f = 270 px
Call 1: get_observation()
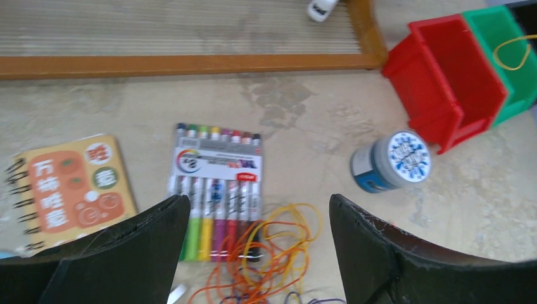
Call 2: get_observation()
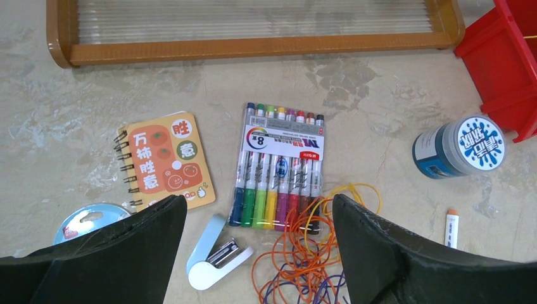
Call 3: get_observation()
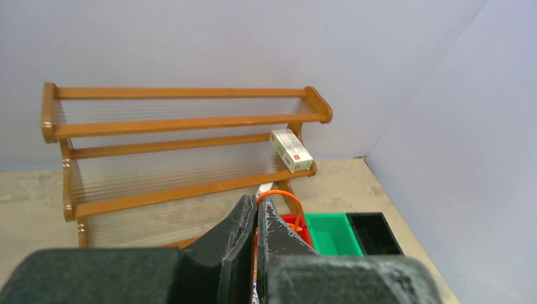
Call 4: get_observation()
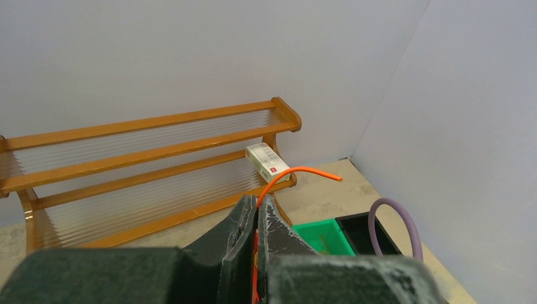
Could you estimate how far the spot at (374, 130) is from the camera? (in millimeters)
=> The distance from the camera to the spot at (374, 130) is 926 millimetres.
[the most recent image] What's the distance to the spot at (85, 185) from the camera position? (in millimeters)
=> Along the camera's viewing axis, the spot at (85, 185) is 529 millimetres out.
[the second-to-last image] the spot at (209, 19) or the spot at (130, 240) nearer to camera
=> Of the spot at (209, 19) and the spot at (130, 240), the one in front from the camera's view is the spot at (209, 19).
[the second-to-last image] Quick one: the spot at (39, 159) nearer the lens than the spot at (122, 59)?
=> No
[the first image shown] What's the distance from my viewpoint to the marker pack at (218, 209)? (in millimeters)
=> The camera's distance to the marker pack at (218, 209) comes out to 280 millimetres.
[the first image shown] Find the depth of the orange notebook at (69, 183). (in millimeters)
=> The orange notebook at (69, 183) has a depth from the camera of 244 millimetres.
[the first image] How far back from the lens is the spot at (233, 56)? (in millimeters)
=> The camera is separated from the spot at (233, 56) by 321 millimetres.
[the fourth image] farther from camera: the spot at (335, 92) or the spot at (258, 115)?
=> Between the spot at (335, 92) and the spot at (258, 115), the more distant from the lens is the spot at (335, 92).
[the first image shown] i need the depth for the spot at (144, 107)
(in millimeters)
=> The estimated depth of the spot at (144, 107) from the camera is 295 millimetres.
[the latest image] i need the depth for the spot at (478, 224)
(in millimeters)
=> Seen from the camera, the spot at (478, 224) lies at a depth of 668 millimetres.
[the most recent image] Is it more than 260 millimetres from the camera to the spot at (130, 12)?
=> Yes
